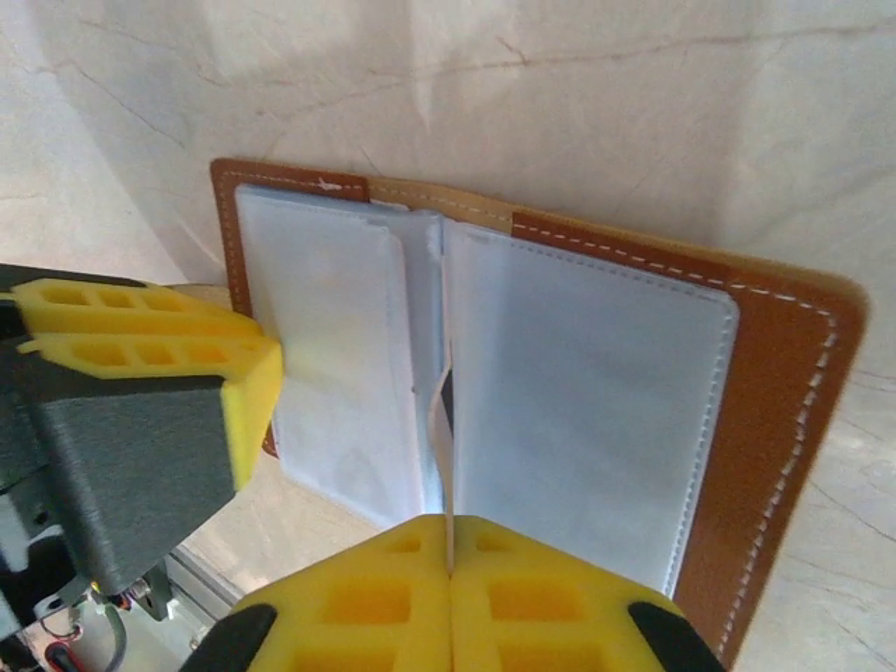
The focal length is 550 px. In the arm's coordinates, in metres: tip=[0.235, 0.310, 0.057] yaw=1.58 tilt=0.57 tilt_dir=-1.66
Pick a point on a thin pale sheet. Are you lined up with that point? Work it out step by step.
Thin pale sheet: pixel (441, 427)
Where the gripper would land: (532, 447)
Gap right in the picture ≈ -0.021 m
Gap up in the picture ≈ -0.001 m
Picture right, in the arm's axes = (cos(yaw), sin(yaw)) = (cos(1.58), sin(1.58)) = (-0.009, 1.000)
Picture up, in the arm's axes = (-sin(yaw), cos(yaw)) = (-1.000, -0.009)
Move = gap right × picture right + gap up × picture up = -0.021 × (-0.009, 1.000) + (-0.001) × (-1.000, -0.009) = (0.001, -0.021) m
Target = tip + move = (0.235, 0.310) + (0.001, -0.021) = (0.236, 0.289) m
Length of the move = √(0.001² + (-0.021)²) = 0.021 m
Lined up (within 0.02 m)? 0.021 ≥ 0.02, so no
